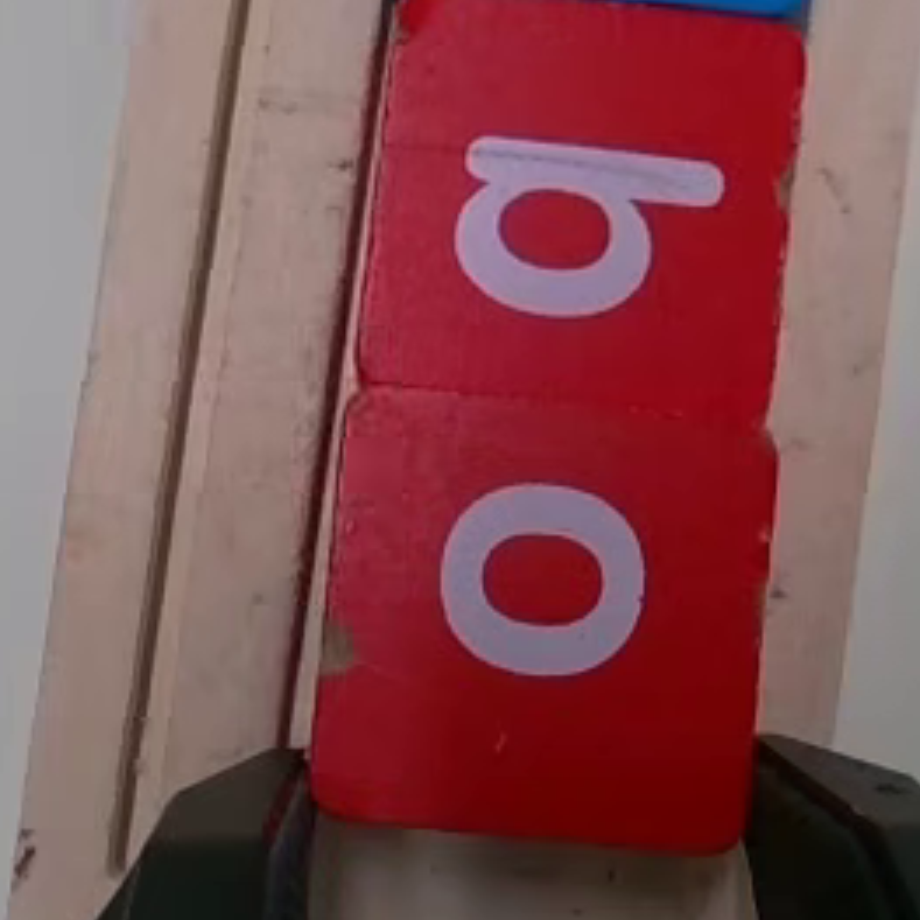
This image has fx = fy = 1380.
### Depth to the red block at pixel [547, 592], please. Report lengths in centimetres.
It's 9.2 centimetres away.

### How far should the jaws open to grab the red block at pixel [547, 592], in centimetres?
It's about 2.9 centimetres across.

